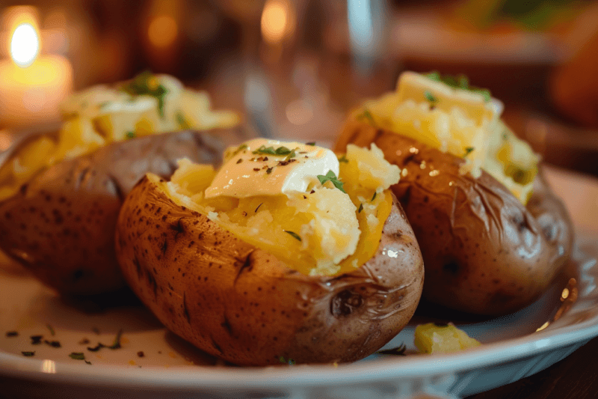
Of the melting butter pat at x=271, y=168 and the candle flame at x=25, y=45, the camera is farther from the candle flame.
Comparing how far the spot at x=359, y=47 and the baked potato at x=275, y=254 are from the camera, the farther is the spot at x=359, y=47.
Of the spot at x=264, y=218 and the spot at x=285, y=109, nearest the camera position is the spot at x=264, y=218.
